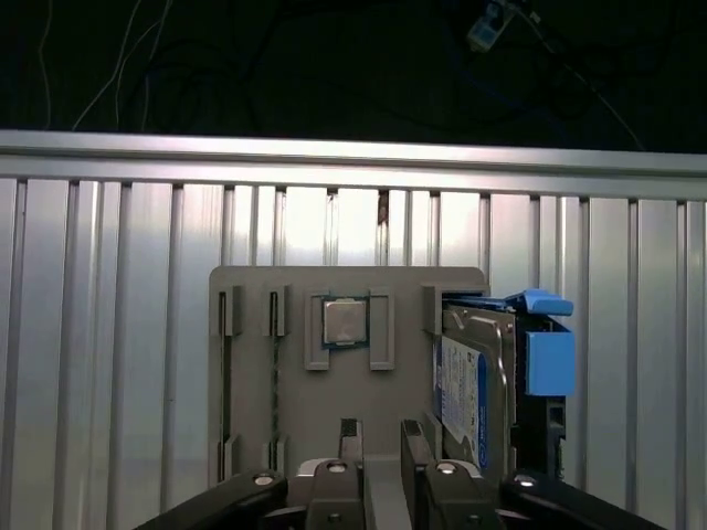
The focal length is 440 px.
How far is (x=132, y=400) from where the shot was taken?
33.0 cm

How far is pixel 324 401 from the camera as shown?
325 mm

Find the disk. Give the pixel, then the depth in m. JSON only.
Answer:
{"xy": [477, 382], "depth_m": 0.224}

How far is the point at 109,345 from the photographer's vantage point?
33.1 cm

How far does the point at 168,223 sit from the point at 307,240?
0.108 meters

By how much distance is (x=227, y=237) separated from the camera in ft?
1.114

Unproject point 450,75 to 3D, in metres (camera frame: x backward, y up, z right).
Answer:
(-1.144, 0.515, 0.254)

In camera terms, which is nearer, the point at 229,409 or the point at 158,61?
the point at 229,409

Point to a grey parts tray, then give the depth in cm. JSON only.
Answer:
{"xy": [255, 387], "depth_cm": 32.4}

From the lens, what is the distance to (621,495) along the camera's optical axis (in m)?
0.337

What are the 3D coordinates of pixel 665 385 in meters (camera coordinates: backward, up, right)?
(-0.342, -0.091, 0.247)

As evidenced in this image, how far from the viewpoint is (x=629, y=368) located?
34.2cm

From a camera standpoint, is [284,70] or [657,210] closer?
[657,210]

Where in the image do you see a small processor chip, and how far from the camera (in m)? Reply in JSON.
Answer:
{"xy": [344, 321], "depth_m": 0.319}

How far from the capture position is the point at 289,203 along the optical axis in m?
0.340

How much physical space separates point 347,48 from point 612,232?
0.994 m

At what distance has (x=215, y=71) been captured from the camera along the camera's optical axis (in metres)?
1.130

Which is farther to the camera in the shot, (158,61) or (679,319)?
(158,61)

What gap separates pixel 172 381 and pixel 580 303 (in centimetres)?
32.3

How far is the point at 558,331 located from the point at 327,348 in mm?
174
